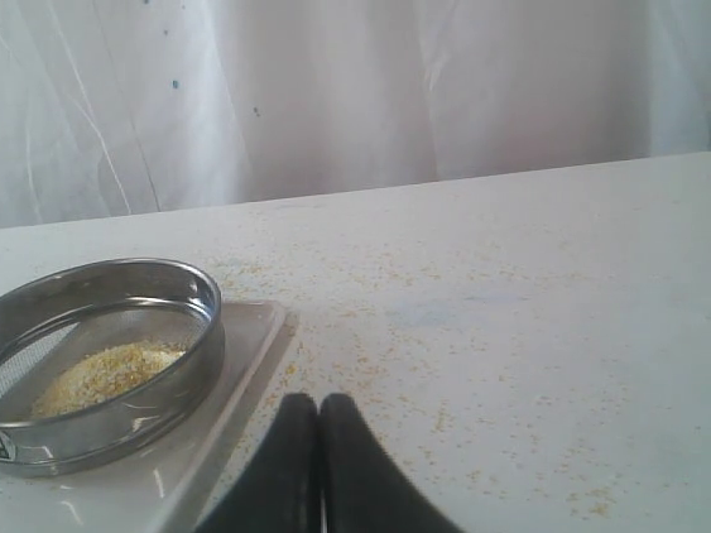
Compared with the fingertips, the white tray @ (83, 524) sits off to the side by 12.4 cm to the left.
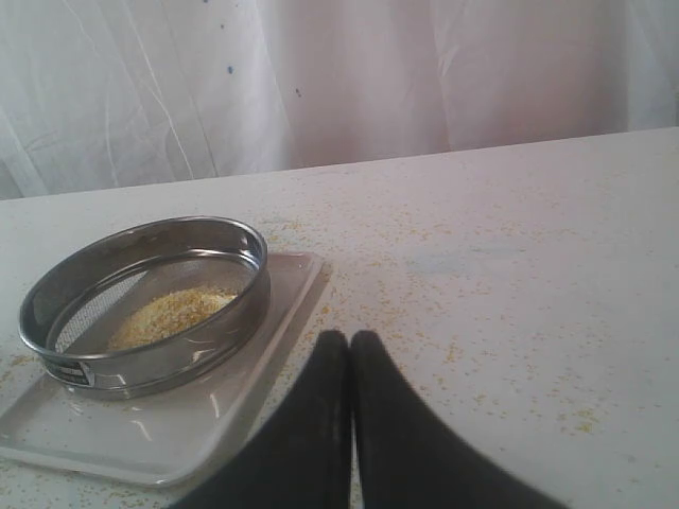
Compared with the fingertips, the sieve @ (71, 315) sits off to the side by 24.1 cm to the left.
